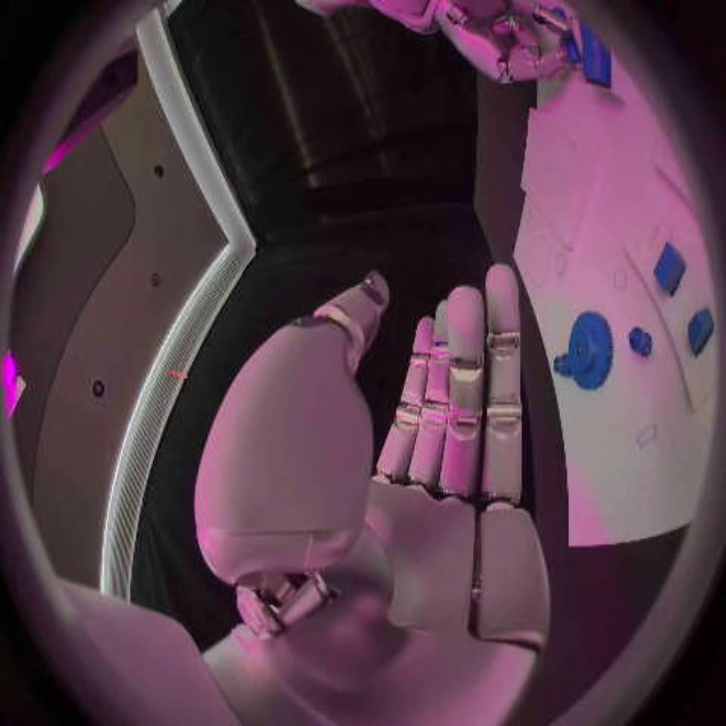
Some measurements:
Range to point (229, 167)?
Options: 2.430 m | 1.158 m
1.158 m

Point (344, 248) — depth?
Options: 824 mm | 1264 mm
1264 mm

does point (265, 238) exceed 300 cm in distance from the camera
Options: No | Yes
No

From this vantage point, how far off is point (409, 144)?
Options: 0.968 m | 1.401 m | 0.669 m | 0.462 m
0.968 m

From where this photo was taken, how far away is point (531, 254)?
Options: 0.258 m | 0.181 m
0.258 m

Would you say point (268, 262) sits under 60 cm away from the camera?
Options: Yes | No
No

